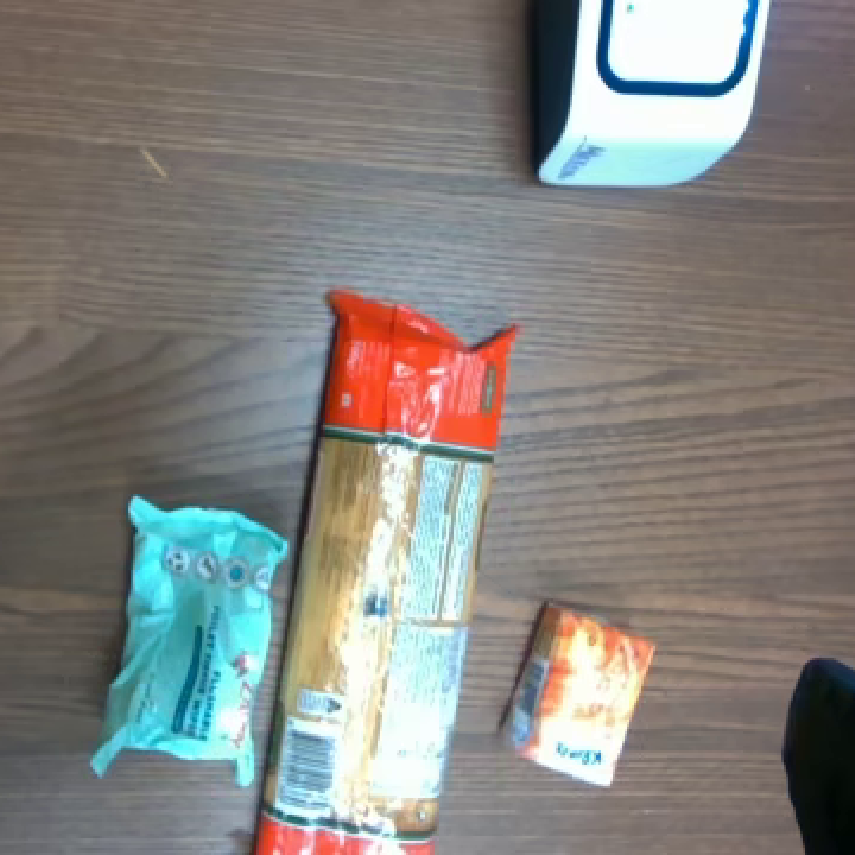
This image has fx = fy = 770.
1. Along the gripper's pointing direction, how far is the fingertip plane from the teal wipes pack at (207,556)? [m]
Moving straight along its axis, the tool tip reaches the level of the teal wipes pack at (207,556) after 0.222 m.
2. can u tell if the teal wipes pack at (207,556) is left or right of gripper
With respect to the fingers, the teal wipes pack at (207,556) is located on the left.
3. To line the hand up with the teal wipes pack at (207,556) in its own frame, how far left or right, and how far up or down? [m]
The in-plane displacement from the gripper axis to the teal wipes pack at (207,556) amounts to 0.073 m to the left and 0.136 m down.
